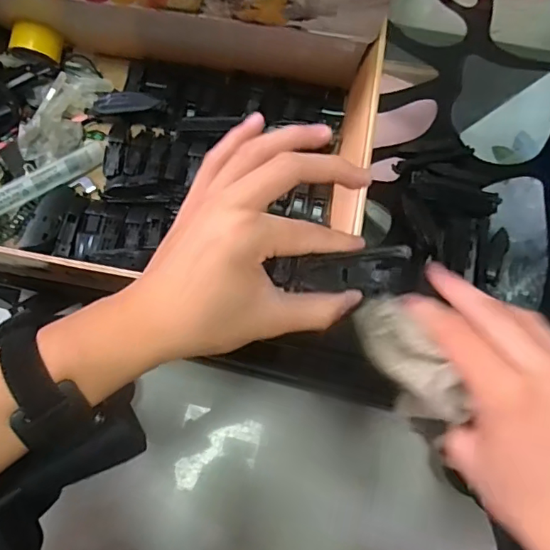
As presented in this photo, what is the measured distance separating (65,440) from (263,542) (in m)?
0.682

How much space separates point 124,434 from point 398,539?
71.7 centimetres

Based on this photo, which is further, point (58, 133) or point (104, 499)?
point (104, 499)

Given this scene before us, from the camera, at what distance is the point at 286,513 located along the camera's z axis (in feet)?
2.877

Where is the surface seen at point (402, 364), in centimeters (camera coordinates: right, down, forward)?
(7.0, 5.0, 29.7)

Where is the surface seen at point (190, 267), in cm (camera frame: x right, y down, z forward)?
(-4.4, -0.4, 25.9)

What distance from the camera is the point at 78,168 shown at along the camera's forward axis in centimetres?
50.8

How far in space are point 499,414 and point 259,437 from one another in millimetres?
691

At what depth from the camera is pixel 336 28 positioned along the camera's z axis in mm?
448

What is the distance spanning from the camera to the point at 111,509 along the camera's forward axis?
0.793 meters

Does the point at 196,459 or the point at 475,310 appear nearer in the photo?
the point at 475,310

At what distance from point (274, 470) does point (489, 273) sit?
1.837ft

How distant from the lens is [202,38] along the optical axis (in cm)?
52.1

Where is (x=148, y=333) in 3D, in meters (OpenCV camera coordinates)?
(-0.065, 0.030, 0.253)

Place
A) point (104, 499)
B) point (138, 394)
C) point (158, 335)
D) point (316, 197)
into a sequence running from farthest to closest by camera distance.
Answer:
1. point (138, 394)
2. point (104, 499)
3. point (316, 197)
4. point (158, 335)

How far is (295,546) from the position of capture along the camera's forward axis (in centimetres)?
86.0

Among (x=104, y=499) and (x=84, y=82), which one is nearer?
(x=84, y=82)

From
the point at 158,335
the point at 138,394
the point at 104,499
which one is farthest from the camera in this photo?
the point at 138,394

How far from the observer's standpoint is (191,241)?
0.262 m

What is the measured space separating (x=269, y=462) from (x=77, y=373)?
705mm

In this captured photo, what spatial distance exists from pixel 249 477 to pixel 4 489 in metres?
0.651

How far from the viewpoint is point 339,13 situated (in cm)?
43.2

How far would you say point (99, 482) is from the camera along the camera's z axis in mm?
787
